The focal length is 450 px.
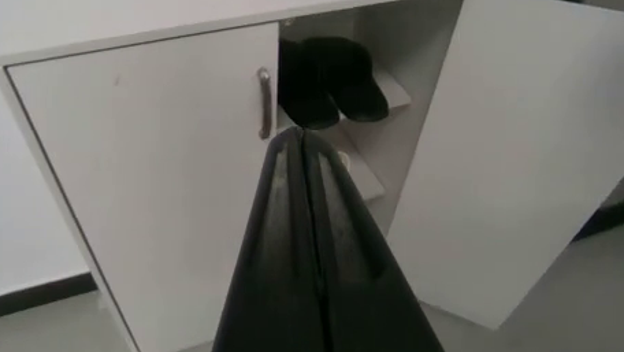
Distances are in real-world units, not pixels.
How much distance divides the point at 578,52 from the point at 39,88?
1.869 ft

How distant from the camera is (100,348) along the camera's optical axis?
38.60 inches

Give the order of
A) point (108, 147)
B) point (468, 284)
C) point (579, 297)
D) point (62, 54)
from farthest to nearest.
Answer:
point (579, 297), point (468, 284), point (108, 147), point (62, 54)

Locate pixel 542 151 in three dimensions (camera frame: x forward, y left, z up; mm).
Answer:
(643, -311, 34)

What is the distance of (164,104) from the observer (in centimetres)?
43.7

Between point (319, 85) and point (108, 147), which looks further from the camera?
point (319, 85)

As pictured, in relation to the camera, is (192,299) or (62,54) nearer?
(62,54)

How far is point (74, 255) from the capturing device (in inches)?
37.71

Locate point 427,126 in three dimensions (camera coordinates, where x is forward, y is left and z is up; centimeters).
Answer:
(68.1, -16.8, 7.3)

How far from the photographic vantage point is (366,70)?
0.737 meters

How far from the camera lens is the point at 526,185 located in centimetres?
69.1

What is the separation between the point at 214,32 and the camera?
1.339 feet

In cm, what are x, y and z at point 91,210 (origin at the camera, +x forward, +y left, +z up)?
(48.5, 25.0, -3.9)

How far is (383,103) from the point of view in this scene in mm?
692

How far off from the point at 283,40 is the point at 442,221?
414 mm

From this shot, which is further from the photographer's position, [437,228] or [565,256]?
[565,256]

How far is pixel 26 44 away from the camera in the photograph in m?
0.344

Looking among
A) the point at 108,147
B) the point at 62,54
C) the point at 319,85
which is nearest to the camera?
the point at 62,54

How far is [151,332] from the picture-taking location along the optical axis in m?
0.741

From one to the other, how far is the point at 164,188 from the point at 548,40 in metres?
0.478

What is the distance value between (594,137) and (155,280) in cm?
61.9

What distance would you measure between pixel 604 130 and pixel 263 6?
0.453 meters

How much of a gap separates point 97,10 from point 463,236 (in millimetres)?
669
